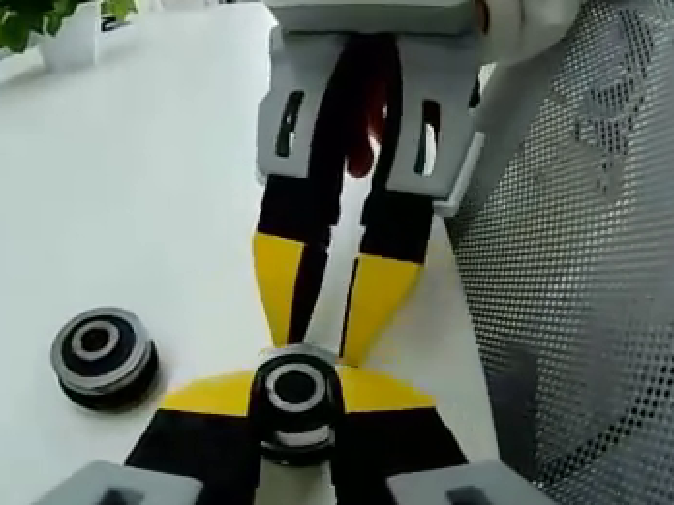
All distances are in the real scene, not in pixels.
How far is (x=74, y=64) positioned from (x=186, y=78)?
34.7 cm

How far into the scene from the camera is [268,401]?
126mm

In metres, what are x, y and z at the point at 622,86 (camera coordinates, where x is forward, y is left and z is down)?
(0.158, -0.148, -0.076)

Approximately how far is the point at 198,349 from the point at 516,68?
0.244 metres

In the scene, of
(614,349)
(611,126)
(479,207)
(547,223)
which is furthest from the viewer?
(479,207)

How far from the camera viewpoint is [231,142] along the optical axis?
32.3cm

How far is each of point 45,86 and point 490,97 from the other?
0.677 m

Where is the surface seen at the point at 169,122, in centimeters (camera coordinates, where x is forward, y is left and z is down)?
(35.9, 16.3, -12.2)

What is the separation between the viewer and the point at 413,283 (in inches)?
5.37

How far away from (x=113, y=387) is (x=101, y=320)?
3.3 centimetres

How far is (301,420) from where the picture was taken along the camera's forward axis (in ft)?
0.407

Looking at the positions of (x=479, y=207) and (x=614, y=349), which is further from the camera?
(x=479, y=207)

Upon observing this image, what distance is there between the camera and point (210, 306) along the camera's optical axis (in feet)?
0.593

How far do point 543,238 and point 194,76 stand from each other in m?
0.491

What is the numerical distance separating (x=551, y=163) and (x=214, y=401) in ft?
0.669

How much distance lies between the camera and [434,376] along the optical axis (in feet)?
0.508

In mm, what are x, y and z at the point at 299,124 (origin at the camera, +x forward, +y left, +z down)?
(148, 14, -48)

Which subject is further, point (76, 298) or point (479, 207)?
point (479, 207)

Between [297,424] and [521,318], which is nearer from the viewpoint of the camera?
[297,424]

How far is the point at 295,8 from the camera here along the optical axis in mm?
125

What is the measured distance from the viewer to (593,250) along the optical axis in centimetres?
16.7

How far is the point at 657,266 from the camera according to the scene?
0.431 ft

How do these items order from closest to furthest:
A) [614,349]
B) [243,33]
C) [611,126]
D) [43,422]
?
[43,422], [614,349], [611,126], [243,33]
